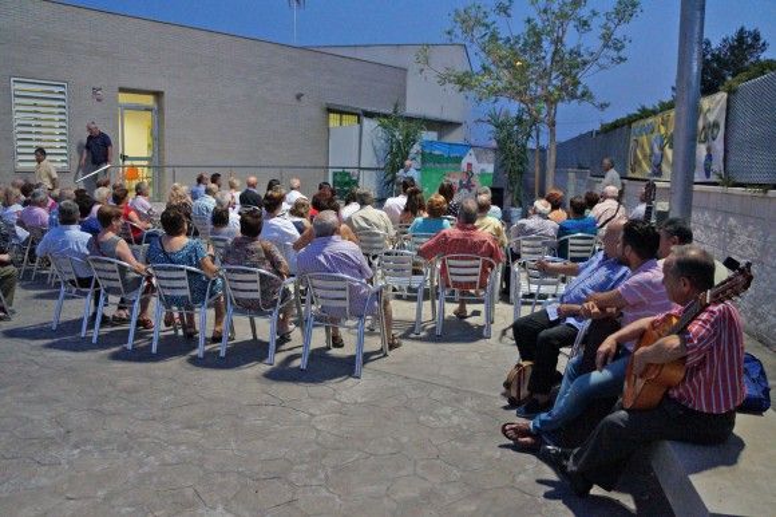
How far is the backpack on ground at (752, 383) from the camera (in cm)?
375.6
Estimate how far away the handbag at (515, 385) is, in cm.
496.9
